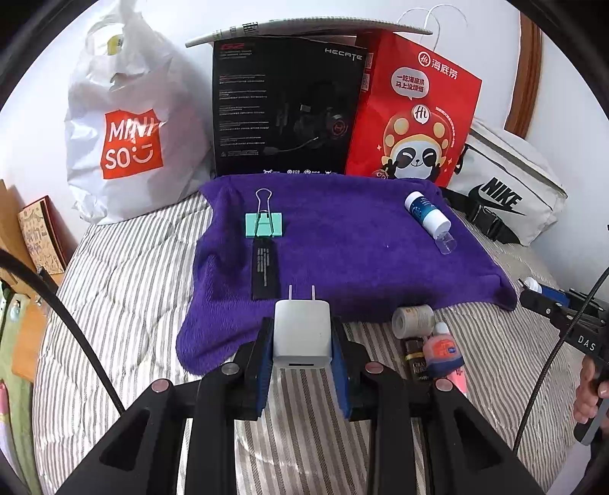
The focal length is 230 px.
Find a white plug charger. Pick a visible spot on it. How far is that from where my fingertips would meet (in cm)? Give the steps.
Where the fingertips would meet: at (300, 325), depth: about 13.1 cm
White plug charger: at (301, 332), depth: about 10.2 cm
Ahead = object depth - fingertip depth = 10.2 - 13.1 = -2.9 cm
Right of the fingertips: about 0.1 cm
Down from the fingertips: about -0.4 cm
Distance = sqrt(ahead^2 + right^2 + down^2) = sqrt((-2.9)^2 + 0.1^2 + (-0.4)^2) = 2.9 cm
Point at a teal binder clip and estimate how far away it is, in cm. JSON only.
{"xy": [265, 222], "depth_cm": 25.8}
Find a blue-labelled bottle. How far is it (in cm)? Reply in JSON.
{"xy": [428, 215], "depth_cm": 28.9}
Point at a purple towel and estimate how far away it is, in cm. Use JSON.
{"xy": [351, 244], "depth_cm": 26.8}
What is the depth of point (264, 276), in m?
0.208
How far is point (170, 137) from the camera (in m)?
0.211
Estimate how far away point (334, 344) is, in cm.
9.9
